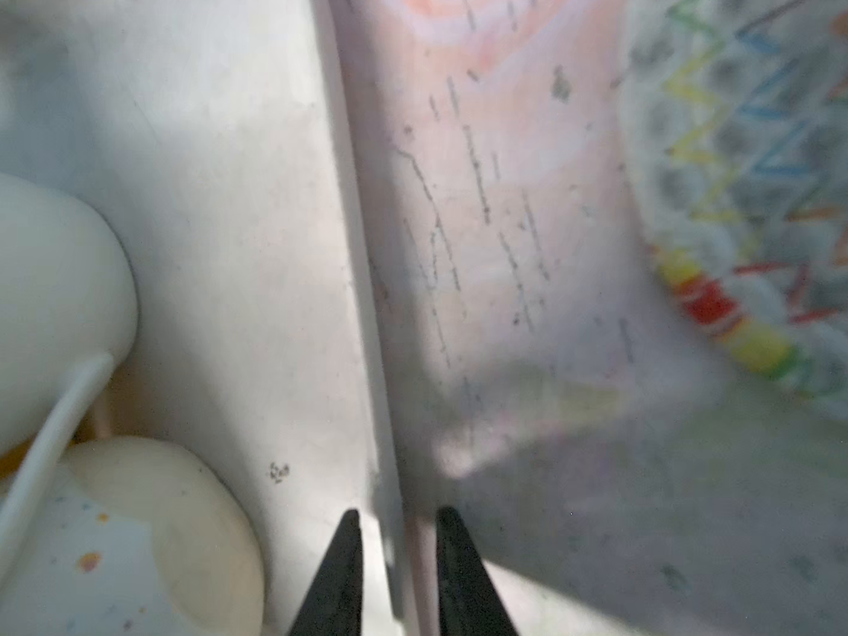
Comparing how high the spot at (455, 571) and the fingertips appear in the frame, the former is lower.
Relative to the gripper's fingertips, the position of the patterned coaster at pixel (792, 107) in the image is higher.
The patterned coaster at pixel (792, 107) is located 0.101 m from the end effector's fingertips.
